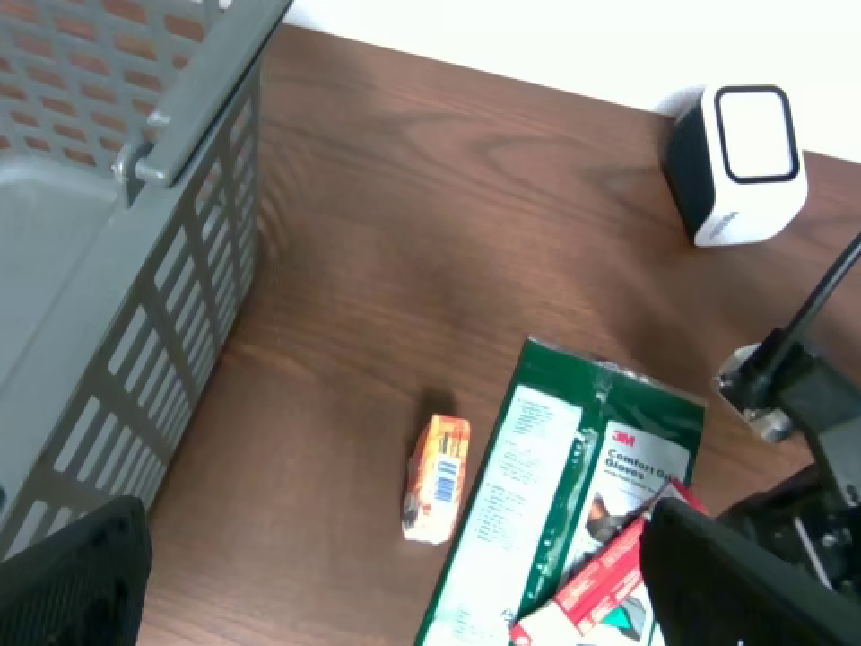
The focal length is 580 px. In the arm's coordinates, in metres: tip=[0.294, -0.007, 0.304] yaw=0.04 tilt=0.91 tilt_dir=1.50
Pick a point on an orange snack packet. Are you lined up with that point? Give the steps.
Orange snack packet: at (436, 465)
Spot straight below the gripper: (321, 581)
Error right in the picture: about 0.066 m
Error up in the picture: about 0.066 m
Picture right, in the arm's axes = (cos(yaw), sin(yaw)) = (cos(0.04), sin(0.04)) = (0.999, 0.040)
Picture up, in the arm's axes = (-sin(yaw), cos(yaw)) = (-0.040, 0.999)
Move = error right * picture right + error up * picture up = 0.066 * (0.999, 0.040) + 0.066 * (-0.040, 0.999) = (0.063, 0.069) m
Target = tip + move = (0.294, -0.007) + (0.063, 0.069) = (0.357, 0.062) m
Distance to move = sqrt(0.063^2 + 0.069^2) = 0.093 m
Lined up (within 0.02 m)? 0.093 >= 0.02, so no
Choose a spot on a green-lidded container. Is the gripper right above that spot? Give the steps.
Green-lidded container: at (596, 436)
Spot straight below the gripper: (321, 581)
Error right in the picture: about 0.189 m
Error up in the picture: about 0.097 m
Picture right, in the arm's axes = (cos(yaw), sin(yaw)) = (cos(0.04), sin(0.04)) = (0.999, 0.040)
Picture up, in the arm's axes = (-sin(yaw), cos(yaw)) = (-0.040, 0.999)
Move = error right * picture right + error up * picture up = 0.189 * (0.999, 0.040) + 0.097 * (-0.040, 0.999) = (0.185, 0.104) m
Target = tip + move = (0.294, -0.007) + (0.185, 0.104) = (0.479, 0.097) m
Distance to move = sqrt(0.185^2 + 0.104^2) = 0.212 m
Lined up (within 0.02 m)? 0.212 >= 0.02, so no
